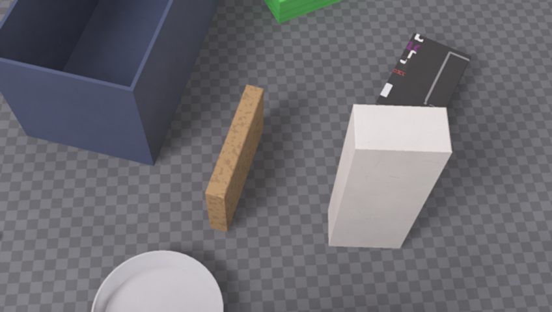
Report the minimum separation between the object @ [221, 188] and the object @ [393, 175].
approx. 7.2 cm

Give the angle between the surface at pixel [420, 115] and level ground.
approx. 0 degrees

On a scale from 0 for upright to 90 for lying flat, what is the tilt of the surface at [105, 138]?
approx. 0 degrees

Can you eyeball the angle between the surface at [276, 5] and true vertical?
approx. 0 degrees

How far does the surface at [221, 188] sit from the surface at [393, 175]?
approx. 12.6 cm

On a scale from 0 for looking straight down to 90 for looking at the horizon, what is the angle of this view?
approx. 29 degrees

